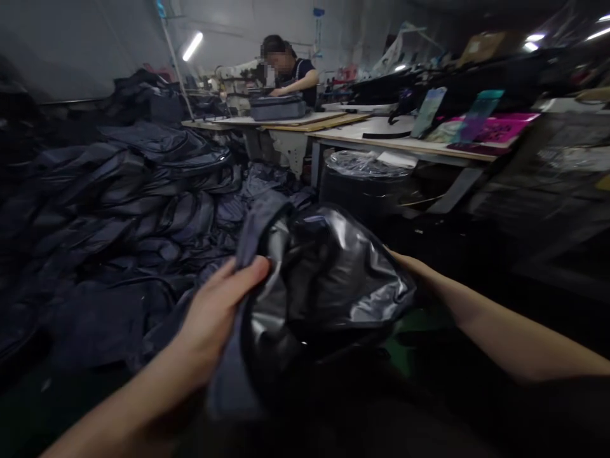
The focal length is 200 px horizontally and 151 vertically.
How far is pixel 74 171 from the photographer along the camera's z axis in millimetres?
915

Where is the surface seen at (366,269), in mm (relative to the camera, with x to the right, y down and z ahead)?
(102, 90, 343)

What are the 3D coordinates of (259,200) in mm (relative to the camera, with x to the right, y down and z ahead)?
(-52, -43, 225)

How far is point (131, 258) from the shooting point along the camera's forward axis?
983mm

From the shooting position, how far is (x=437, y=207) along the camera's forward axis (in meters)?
0.943

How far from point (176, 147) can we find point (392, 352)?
1677 mm

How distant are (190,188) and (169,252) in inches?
19.46

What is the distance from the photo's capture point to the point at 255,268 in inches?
6.53

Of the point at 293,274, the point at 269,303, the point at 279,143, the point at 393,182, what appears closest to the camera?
the point at 269,303

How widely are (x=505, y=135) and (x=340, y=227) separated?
86.2cm

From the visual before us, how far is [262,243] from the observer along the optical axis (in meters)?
0.184

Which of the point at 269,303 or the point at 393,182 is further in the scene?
the point at 393,182

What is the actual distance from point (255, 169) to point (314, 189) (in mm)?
423

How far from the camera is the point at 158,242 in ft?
3.287

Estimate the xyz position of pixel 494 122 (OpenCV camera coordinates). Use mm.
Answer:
(694, -515, 797)

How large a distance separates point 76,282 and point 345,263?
1388mm

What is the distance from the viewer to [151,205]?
41.23 inches

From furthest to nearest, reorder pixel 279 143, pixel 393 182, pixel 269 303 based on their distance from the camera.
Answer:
pixel 279 143 → pixel 393 182 → pixel 269 303

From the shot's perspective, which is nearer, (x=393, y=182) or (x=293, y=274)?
(x=293, y=274)

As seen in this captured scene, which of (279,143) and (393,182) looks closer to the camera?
(393,182)

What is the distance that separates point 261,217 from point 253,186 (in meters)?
1.096

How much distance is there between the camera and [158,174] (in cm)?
101.2

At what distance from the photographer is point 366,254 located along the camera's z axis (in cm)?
35.1
